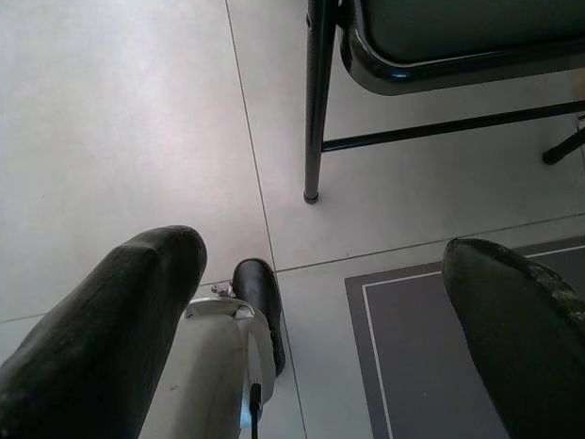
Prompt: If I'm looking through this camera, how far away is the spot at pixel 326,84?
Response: I'd say 0.332 metres.

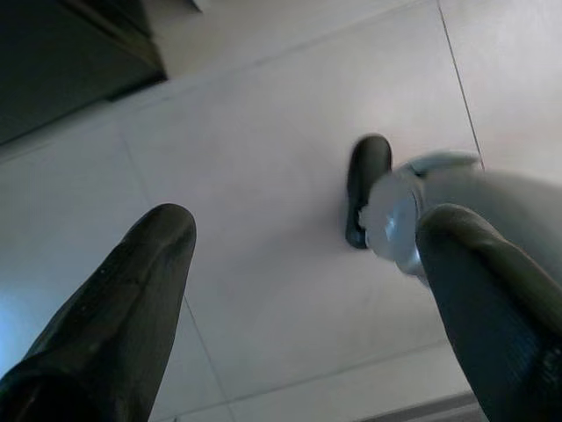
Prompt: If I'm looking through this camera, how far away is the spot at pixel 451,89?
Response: I'd say 0.570 metres.

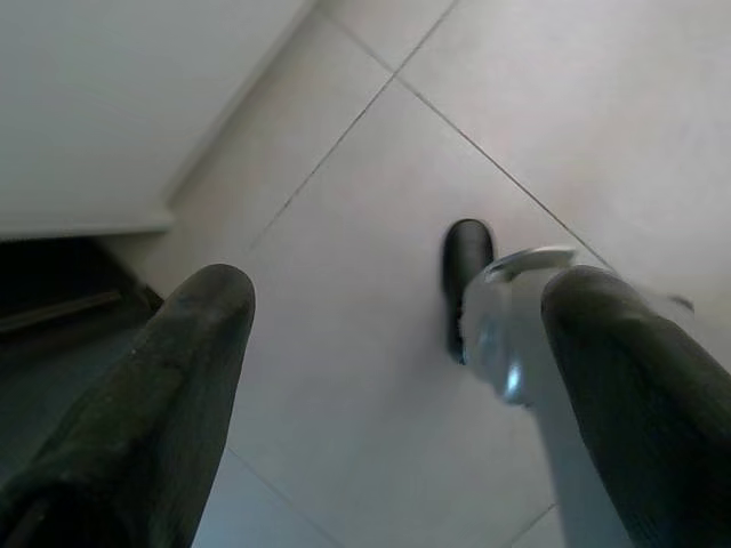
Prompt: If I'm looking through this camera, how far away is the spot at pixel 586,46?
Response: I'd say 0.560 metres.

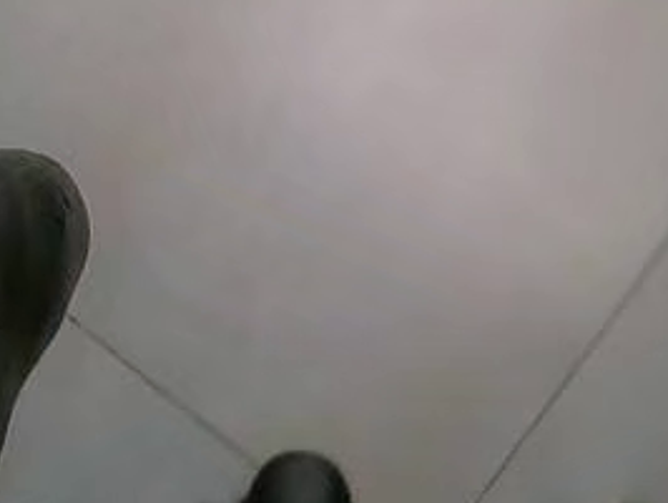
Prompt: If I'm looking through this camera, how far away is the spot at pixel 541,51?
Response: I'd say 0.607 metres.

